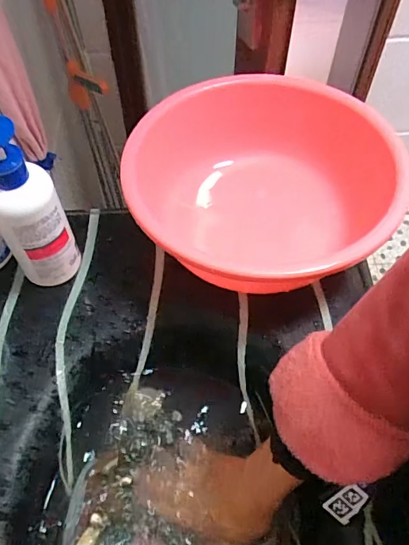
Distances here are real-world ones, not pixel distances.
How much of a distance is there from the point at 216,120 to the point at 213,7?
1.310 feet

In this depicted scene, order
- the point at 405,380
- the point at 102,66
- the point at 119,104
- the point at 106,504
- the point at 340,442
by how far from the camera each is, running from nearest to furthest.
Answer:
1. the point at 405,380
2. the point at 340,442
3. the point at 106,504
4. the point at 102,66
5. the point at 119,104

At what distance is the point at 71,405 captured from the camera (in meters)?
0.496

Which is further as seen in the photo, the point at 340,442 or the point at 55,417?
the point at 55,417

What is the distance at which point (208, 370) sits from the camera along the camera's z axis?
0.540m

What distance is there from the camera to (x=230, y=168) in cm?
64.3

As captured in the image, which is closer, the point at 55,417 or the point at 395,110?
the point at 55,417

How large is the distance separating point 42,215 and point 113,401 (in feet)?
0.720

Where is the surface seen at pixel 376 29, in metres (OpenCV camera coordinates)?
(0.403, -0.568, 1.116)

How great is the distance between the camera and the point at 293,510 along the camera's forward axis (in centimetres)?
45.5

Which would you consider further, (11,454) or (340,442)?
(11,454)

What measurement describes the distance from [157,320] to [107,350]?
0.220 ft

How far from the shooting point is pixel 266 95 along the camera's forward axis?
1.968 feet

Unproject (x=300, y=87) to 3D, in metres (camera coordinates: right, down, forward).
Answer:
(0.121, -0.235, 0.599)

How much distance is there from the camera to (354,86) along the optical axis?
1.266m

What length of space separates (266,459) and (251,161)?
1.318 ft

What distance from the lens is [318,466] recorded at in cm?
33.8

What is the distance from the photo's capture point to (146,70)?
1163 millimetres

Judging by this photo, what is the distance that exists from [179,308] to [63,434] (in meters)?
0.190

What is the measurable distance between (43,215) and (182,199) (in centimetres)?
21.0

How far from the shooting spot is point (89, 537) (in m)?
0.435

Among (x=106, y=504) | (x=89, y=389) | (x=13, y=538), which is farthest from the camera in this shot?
(x=89, y=389)

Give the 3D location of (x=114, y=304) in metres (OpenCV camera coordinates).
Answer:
(-0.107, 0.038, 0.539)
